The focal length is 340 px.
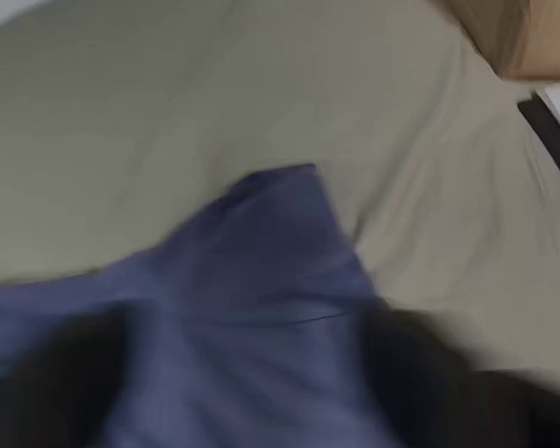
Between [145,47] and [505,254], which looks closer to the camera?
[505,254]

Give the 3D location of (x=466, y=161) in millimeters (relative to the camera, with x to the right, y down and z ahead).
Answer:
(164, -48, 267)

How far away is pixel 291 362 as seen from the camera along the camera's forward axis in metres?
0.20

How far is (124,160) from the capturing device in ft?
0.97

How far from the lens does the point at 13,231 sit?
0.901 feet

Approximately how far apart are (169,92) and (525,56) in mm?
392

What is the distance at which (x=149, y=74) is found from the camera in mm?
349

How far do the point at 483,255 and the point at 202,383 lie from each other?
21.5 cm

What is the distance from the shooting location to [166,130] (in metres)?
0.31

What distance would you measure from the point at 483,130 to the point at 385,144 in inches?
4.07

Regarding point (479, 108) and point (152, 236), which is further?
point (479, 108)

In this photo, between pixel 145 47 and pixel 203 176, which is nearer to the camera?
pixel 203 176

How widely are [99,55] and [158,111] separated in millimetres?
182

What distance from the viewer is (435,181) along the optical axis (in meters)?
0.26

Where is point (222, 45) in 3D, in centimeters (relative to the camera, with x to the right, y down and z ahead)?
(-6.6, -21.2, 36.0)

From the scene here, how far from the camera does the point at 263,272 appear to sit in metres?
0.23

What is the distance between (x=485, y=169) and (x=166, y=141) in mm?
293

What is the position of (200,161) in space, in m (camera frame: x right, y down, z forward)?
(-0.070, -0.054, 0.289)

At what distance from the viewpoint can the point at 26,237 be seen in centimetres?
27.0

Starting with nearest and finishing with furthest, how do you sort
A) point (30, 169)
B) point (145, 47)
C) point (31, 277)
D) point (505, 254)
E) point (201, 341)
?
point (201, 341)
point (505, 254)
point (31, 277)
point (30, 169)
point (145, 47)

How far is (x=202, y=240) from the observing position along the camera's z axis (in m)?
0.24

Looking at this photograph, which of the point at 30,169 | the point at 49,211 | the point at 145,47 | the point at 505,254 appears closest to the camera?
the point at 505,254

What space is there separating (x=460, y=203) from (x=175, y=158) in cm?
24.8
